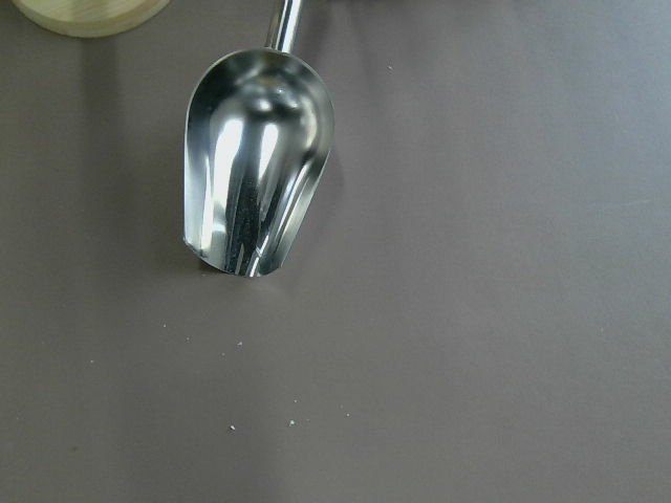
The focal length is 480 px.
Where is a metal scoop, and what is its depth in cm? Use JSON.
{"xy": [259, 117], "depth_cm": 32.7}
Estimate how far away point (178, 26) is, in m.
0.37
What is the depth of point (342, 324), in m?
0.34
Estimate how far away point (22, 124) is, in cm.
35.6
